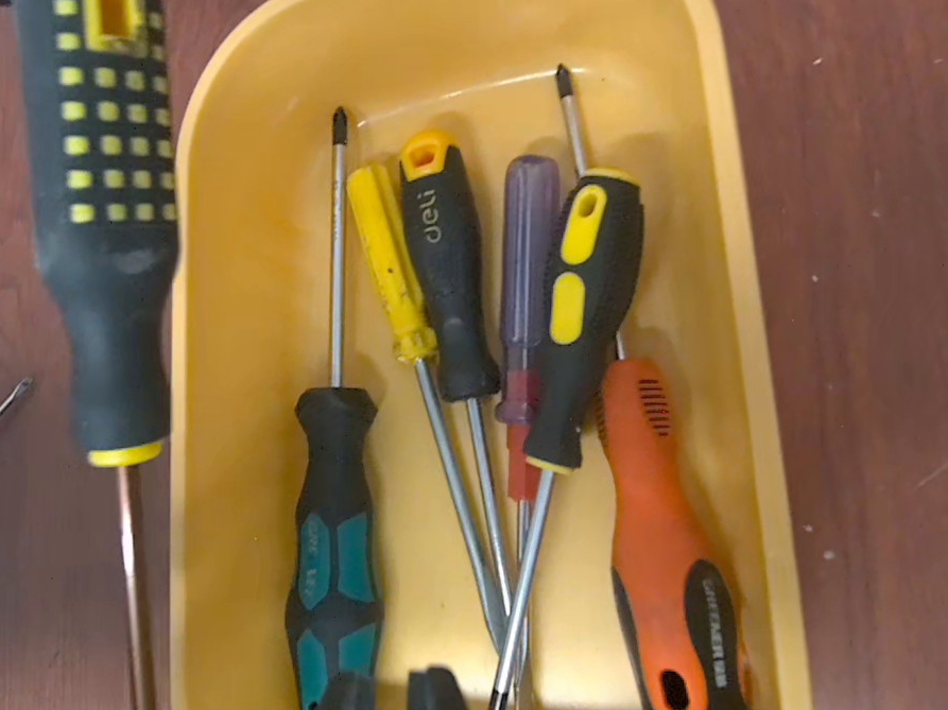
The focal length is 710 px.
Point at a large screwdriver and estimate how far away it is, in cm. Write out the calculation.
Location: (673, 595)
Edge pixels: (612, 565), (710, 542)
Size in pixels = sqrt((710 - 612)^2 + (565 - 542)^2) = 101 px
Physical size: about 2.7 cm
Distance from the camera = focal length * physical size / size in pixels = 710 * 2.7 / 101 = 19.0 cm
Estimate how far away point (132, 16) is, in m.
0.121
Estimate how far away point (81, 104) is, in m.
0.118
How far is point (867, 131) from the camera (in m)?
0.217
